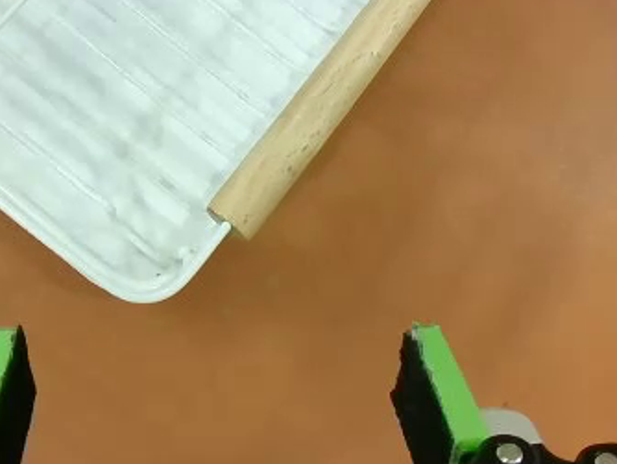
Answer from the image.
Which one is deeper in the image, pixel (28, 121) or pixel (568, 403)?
Pixel (568, 403)
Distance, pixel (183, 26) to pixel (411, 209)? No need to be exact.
Roughly 6 inches
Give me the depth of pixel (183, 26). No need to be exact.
Roughly 12 inches
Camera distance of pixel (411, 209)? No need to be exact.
Roughly 13 inches
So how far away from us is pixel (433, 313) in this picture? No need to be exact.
Roughly 13 inches
